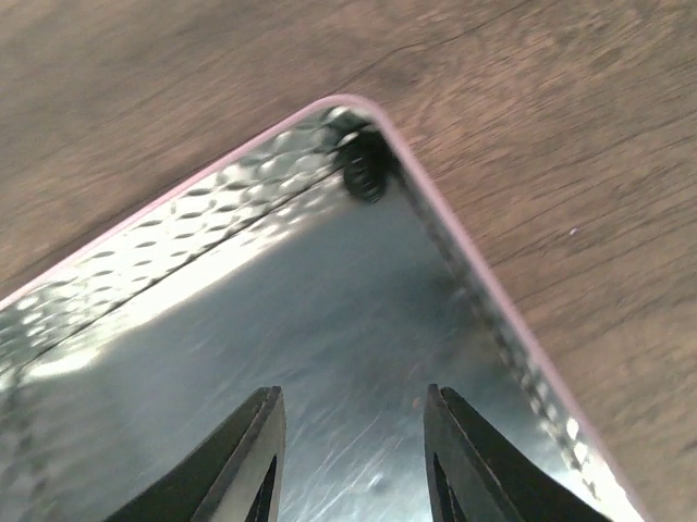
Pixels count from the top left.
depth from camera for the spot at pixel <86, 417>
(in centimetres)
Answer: 16.1 cm.
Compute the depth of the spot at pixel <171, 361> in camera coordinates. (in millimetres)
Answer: 157 mm.
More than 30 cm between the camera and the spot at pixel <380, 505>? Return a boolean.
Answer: False
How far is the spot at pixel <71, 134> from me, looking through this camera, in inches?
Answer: 7.1 in.
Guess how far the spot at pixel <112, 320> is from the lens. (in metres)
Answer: 0.159 m.
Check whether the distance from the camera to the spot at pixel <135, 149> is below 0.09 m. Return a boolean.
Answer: False
